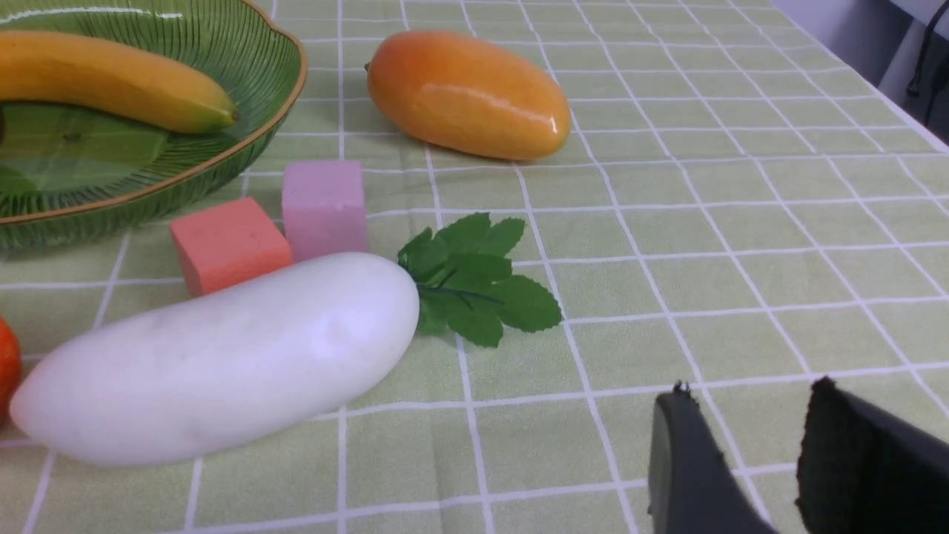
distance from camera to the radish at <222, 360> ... 8.0 inches.
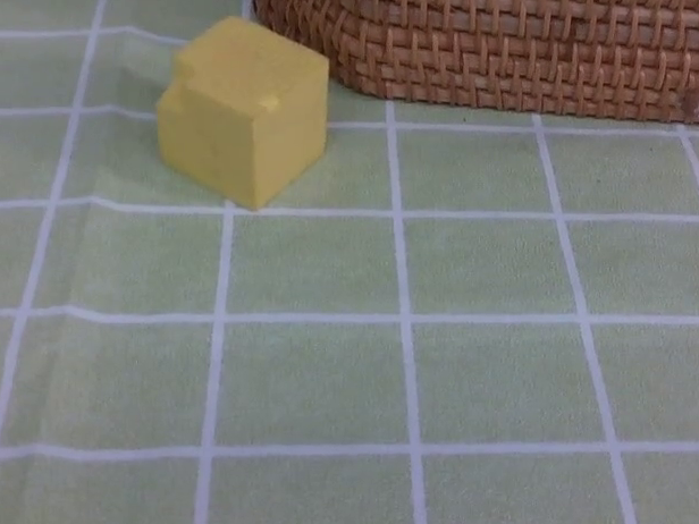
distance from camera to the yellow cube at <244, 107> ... 10.6 inches.
